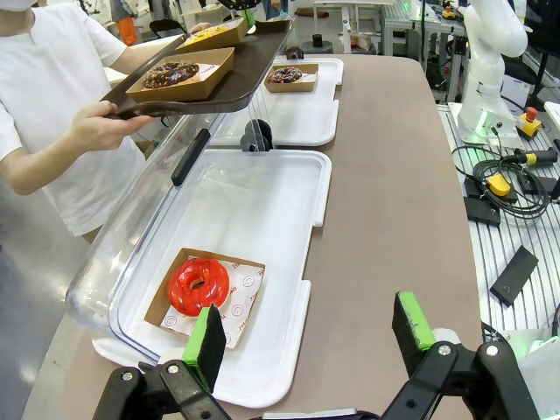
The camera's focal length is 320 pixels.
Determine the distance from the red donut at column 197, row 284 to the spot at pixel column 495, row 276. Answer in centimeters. That's roughly 58.3 cm.
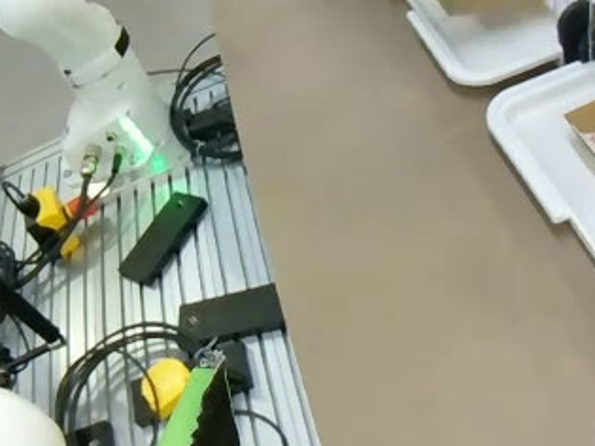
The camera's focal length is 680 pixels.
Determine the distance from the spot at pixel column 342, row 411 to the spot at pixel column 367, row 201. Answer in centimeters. That's roughly 22.6 cm.
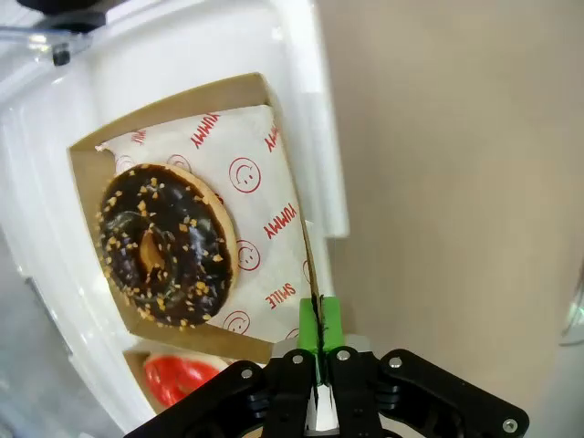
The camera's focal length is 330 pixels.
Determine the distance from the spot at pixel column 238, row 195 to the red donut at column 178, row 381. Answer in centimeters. That's roughly 19.9 cm.
